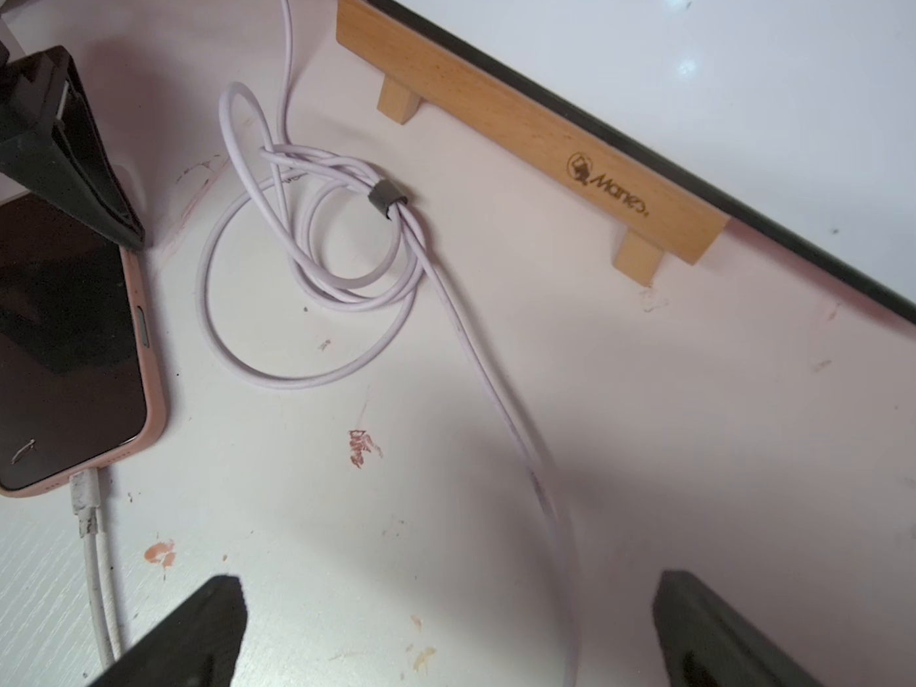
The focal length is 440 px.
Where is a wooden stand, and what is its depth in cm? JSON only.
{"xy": [523, 126], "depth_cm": 18.3}
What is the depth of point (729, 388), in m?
0.200
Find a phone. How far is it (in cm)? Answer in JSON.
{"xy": [59, 344], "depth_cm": 21.2}
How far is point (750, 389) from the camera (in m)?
0.200
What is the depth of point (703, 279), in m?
0.218
